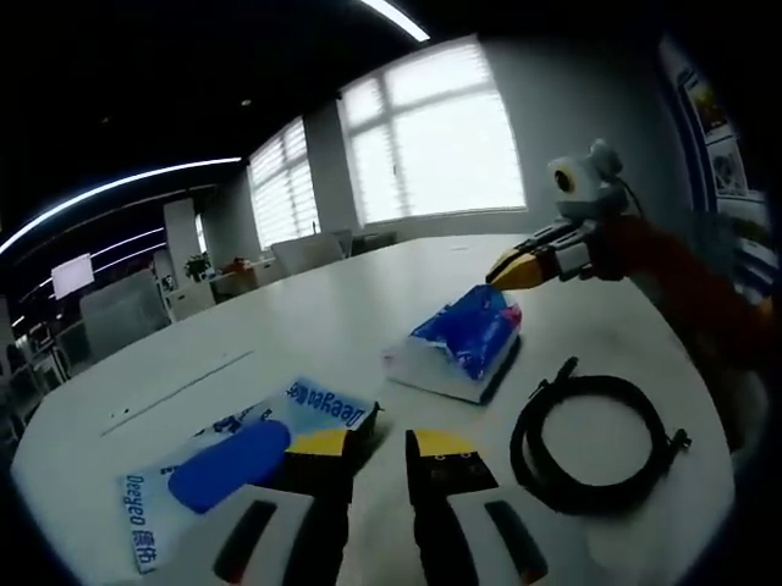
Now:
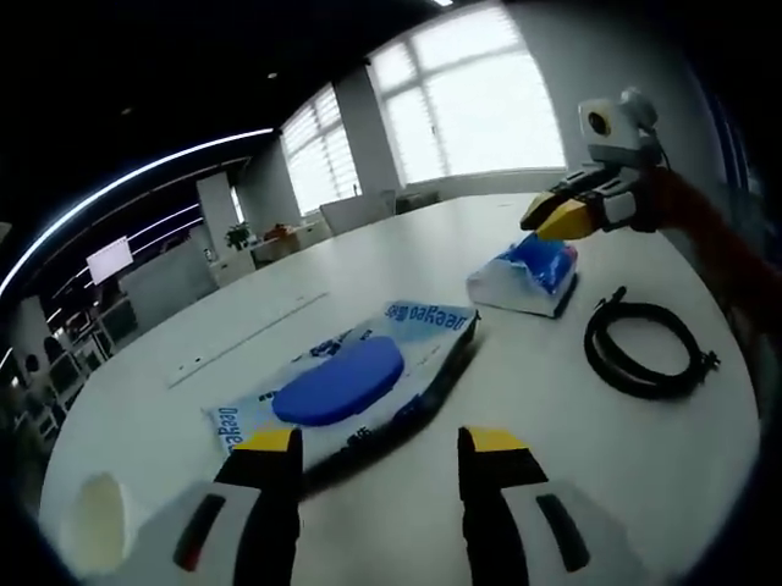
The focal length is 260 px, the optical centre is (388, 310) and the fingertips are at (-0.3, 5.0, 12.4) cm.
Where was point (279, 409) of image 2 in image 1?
[174, 489]
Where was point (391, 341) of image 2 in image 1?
[285, 428]
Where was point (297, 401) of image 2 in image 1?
[192, 482]
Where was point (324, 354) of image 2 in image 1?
[225, 431]
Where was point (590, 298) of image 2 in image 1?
[532, 371]
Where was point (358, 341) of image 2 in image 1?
[258, 421]
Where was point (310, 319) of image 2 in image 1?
[229, 381]
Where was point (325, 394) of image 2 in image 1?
[215, 481]
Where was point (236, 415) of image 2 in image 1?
[141, 485]
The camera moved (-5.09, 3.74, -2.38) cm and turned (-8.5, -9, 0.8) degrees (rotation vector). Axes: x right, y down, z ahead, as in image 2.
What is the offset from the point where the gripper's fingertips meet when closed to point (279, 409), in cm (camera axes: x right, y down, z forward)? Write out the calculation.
Same point in image 1: (174, 489)
Lens distortion: too large to triangulate
Estimated depth ≈ 15.9 cm
Right of the camera ≈ -7.6 cm
Down from the camera ≈ 6.9 cm
From the fingertips = (right, down, depth) - fingertips = (-7.6, 6.9, 15.9) - (-0.3, 5.0, 12.4) = (-7.3, 1.9, 3.5) cm
Would the fingertips close on that exact spot? no
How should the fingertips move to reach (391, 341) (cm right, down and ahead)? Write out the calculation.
Same point in image 1: (285, 428)
Lens distortion: too large to triangulate
Estimated depth ≈ 21.4 cm
Right of the camera = (x - centre x) × depth / focal length = (391 - 388) × 21.4 / 260 = 0.2 cm
Down from the camera = (y - centre y) × depth / focal length = (341 - 310) × 21.4 / 260 = 2.6 cm
From the fingertips = (right, down, depth) - fingertips = (0.2, 2.6, 21.4) - (-0.3, 5.0, 12.4) = (0.5, -2.4, 9.0) cm
Would the fingertips close on that exact spot? no
